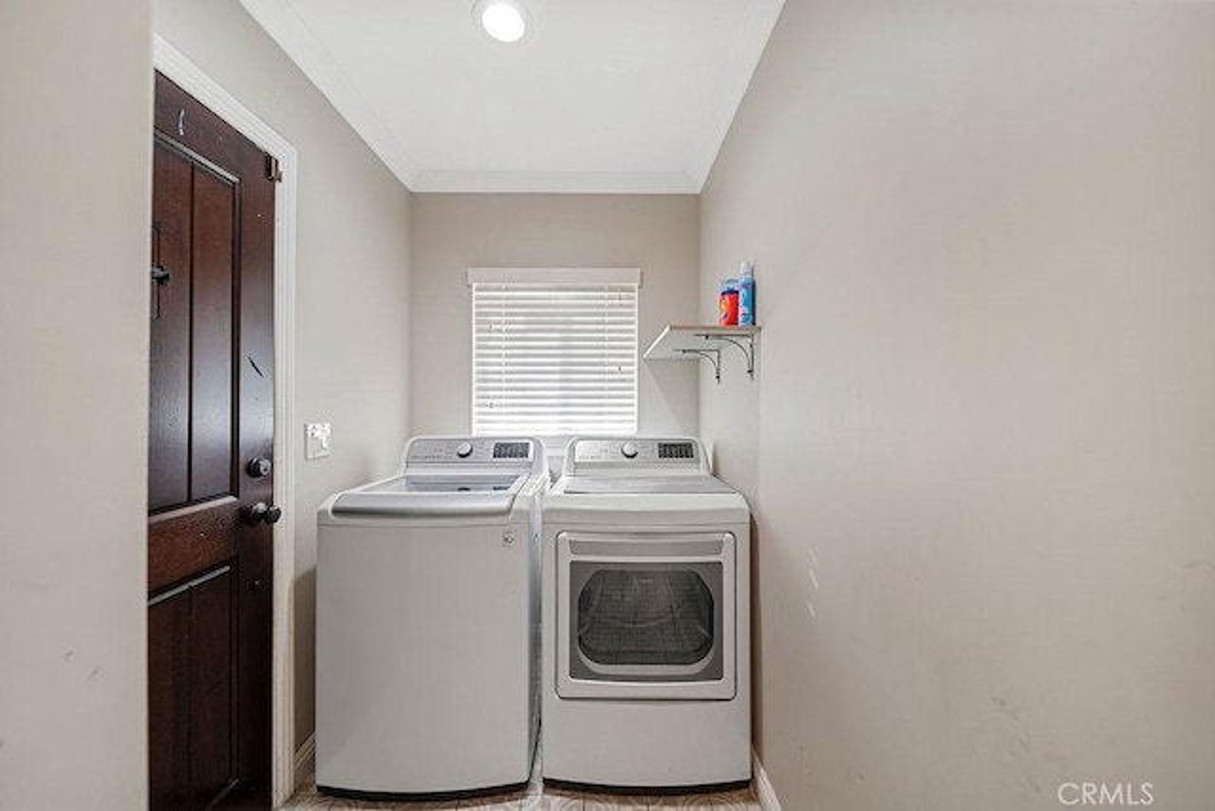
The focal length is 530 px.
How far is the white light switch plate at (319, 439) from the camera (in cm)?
185.9
